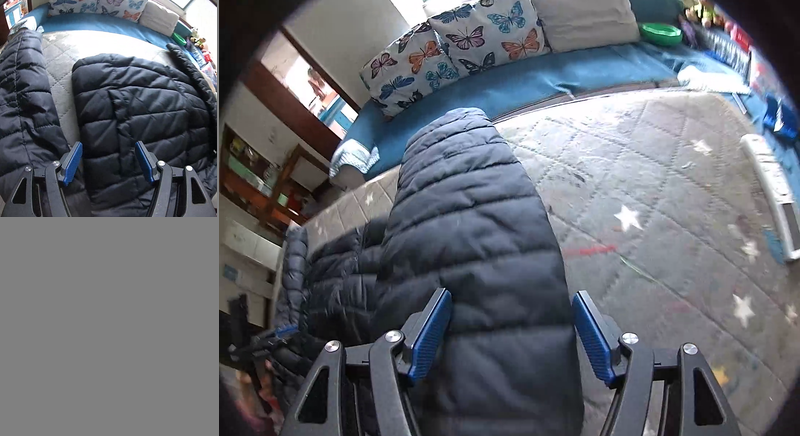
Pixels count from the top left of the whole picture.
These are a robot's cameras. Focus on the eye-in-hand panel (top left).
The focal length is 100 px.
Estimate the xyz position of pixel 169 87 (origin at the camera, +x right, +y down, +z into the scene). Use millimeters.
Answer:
(140, -52, 203)

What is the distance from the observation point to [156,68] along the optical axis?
0.220 m

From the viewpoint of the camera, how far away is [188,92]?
0.215 m

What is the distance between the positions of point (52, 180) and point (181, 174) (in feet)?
0.321

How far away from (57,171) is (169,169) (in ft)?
0.288

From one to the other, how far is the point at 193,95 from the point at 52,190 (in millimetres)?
332

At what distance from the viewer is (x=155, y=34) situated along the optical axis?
1.092 meters

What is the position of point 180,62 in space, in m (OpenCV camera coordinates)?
(0.257, -0.174, 0.274)

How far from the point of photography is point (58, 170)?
0.206 feet

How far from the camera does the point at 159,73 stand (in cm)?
21.4

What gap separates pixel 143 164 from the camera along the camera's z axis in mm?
78

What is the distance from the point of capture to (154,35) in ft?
3.505

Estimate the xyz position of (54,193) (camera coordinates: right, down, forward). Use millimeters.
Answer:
(-32, 49, 39)

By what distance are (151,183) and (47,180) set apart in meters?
0.076

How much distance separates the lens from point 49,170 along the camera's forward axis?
0.057 metres

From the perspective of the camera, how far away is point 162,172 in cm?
5.7
